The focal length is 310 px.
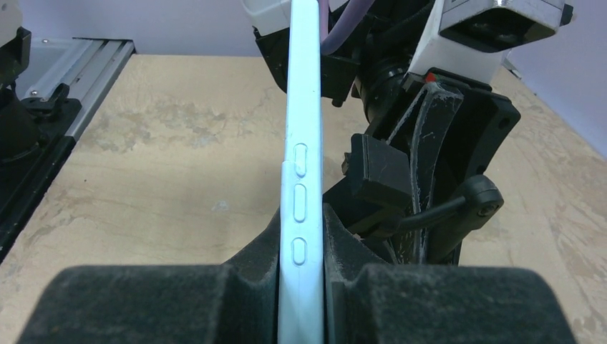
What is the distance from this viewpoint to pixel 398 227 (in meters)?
0.179

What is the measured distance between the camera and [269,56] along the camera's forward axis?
235 mm

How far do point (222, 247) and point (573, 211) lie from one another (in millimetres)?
399

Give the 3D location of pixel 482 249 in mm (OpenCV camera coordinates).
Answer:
(176, 73, 315)

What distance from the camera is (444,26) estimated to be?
0.533ft

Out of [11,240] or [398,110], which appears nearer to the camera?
[398,110]

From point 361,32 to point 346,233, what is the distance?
18.1cm

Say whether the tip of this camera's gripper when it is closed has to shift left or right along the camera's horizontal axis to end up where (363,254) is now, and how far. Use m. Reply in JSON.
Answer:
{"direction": "right", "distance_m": 0.017}

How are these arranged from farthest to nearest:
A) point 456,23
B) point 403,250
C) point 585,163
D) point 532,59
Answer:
point 532,59 > point 585,163 > point 403,250 > point 456,23

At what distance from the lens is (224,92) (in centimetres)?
47.1

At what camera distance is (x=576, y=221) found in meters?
0.351

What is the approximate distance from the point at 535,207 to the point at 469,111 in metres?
0.247

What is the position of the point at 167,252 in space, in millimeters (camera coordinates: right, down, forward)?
(-130, 69, 285)

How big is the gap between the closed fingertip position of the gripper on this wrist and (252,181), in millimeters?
213

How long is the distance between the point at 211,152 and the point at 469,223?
0.303m

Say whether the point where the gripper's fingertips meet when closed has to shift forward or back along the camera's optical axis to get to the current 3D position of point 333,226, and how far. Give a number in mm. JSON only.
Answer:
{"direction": "back", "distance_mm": 41}

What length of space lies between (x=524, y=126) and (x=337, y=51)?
0.392 m

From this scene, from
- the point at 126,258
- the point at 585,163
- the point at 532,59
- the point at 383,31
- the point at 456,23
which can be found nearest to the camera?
the point at 456,23

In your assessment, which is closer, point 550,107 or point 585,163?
point 585,163

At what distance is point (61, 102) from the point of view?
399 mm

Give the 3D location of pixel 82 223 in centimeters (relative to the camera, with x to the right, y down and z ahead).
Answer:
(-21.9, 4.5, 29.7)

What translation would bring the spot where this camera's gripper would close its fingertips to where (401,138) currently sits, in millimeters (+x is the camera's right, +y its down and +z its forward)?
(60, -39, 46)

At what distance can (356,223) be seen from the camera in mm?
167

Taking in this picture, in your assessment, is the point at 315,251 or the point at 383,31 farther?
the point at 383,31

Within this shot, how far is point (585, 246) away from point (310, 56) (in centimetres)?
38.1

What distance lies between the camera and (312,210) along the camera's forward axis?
9.3 cm

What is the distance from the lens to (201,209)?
321 millimetres
